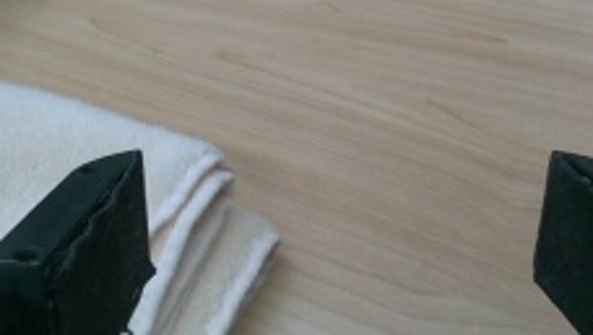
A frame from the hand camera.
The straight-line distance between the surface at (94, 268) and the surface at (206, 128) is 198 mm.
Checking the surface at (466, 151) against the surface at (347, 27), the farther from the camera turns out to be the surface at (347, 27).
In this image, the surface at (206, 128) is behind the surface at (94, 268) by roughly 195 mm.
